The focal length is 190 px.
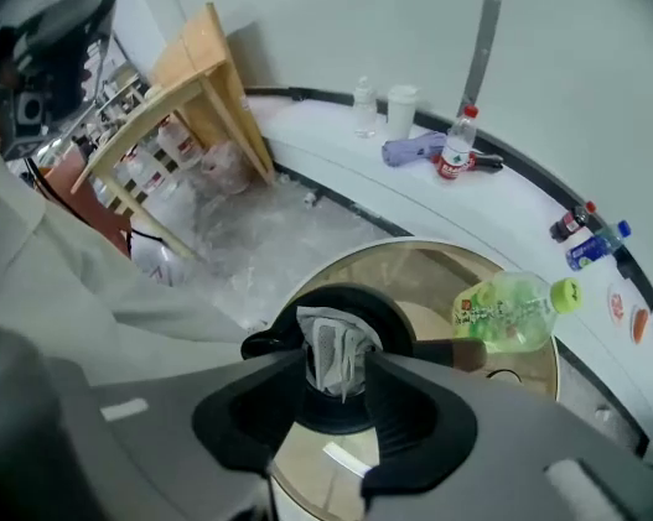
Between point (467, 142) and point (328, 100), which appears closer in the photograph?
point (467, 142)

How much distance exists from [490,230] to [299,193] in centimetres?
93.5

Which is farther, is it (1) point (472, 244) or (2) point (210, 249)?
(2) point (210, 249)

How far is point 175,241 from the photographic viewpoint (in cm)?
95.4

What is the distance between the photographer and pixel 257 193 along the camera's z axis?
112.2cm

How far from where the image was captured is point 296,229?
970 millimetres

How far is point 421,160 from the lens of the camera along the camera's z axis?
1.619 feet

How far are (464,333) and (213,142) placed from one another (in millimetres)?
1975

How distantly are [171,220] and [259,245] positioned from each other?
0.944m

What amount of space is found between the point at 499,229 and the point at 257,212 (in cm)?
113.0

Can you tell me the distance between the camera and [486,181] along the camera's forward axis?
1.425 ft

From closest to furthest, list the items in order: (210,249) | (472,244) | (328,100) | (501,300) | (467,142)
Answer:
(501,300) → (467,142) → (472,244) → (328,100) → (210,249)

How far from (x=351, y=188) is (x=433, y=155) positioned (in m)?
0.365

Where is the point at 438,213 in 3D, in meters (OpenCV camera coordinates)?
(0.352, -0.151, 0.528)

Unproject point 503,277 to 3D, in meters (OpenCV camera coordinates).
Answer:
(0.207, 0.020, 0.167)

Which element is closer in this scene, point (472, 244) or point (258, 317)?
point (472, 244)

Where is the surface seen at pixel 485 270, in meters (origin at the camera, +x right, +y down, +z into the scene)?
(0.325, 0.020, 0.312)

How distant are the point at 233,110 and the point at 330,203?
695 millimetres

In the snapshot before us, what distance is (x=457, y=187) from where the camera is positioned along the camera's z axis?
445 millimetres

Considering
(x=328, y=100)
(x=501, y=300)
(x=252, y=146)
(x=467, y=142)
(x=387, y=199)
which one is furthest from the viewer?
(x=252, y=146)

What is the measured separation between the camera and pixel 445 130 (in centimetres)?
48.3

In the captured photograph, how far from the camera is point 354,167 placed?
0.643 meters

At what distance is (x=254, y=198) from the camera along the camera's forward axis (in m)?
1.111
